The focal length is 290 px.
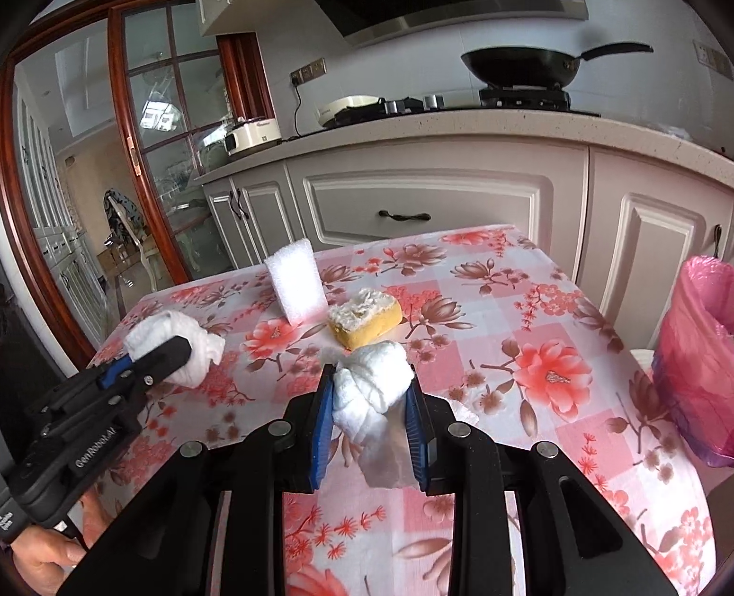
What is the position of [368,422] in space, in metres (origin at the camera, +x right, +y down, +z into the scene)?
(0.000, 0.047, 0.103)

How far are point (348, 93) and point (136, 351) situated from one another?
133.7 centimetres

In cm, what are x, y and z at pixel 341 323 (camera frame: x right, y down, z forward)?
(-2.4, 2.4, 27.4)

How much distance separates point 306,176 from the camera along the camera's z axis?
72.8cm

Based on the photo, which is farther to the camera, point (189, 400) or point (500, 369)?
point (189, 400)

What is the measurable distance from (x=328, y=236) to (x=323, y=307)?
1.666 feet

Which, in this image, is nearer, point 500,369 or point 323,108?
point 500,369

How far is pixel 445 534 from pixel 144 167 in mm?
1673

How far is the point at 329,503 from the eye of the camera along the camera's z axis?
0.520 feet

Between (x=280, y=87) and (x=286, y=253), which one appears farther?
(x=280, y=87)

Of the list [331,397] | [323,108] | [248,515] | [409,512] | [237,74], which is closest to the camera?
[248,515]

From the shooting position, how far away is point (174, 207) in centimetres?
129.2

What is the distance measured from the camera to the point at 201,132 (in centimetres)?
126.4

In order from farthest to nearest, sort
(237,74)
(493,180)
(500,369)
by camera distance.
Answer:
(237,74) > (493,180) > (500,369)

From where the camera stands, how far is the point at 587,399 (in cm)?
17.3

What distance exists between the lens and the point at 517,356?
23.1cm

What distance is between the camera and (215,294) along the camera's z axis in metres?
0.455

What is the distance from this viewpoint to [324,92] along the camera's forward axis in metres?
1.141

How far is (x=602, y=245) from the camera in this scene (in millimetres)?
362

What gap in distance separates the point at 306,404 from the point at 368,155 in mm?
583

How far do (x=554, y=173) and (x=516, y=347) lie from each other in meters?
0.314

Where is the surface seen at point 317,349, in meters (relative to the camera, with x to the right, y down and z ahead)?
(-0.050, 0.052, 0.291)

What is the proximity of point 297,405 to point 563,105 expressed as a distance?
0.689m
